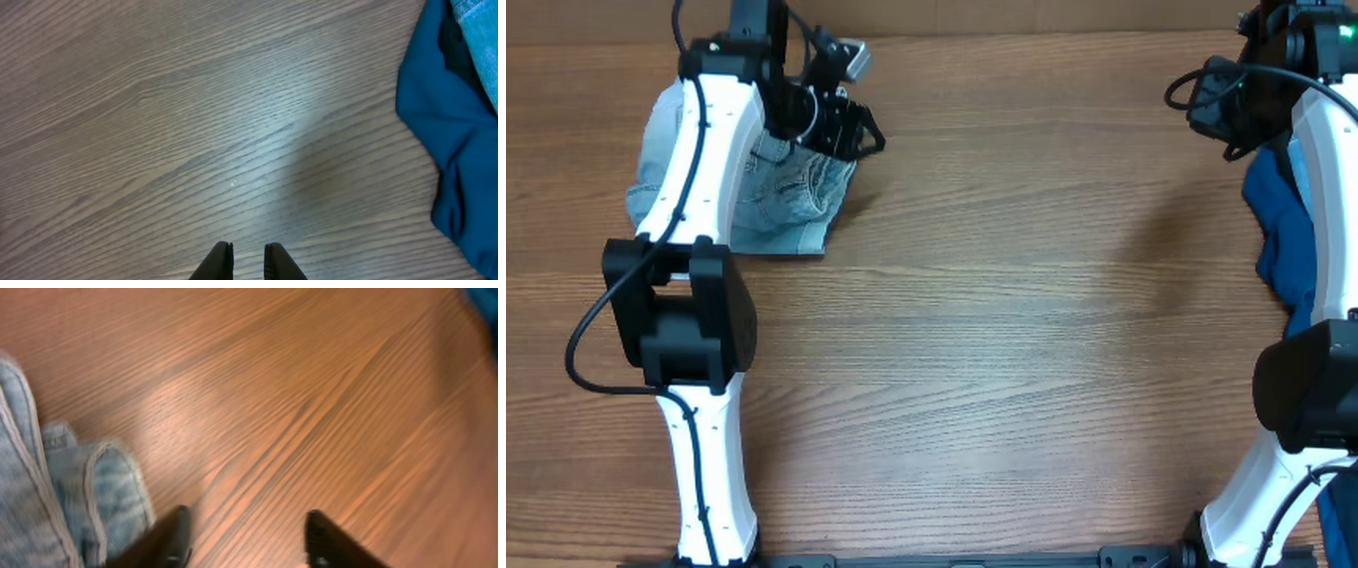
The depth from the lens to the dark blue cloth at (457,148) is 10 inches.
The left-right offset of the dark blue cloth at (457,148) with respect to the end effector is 7 inches right.
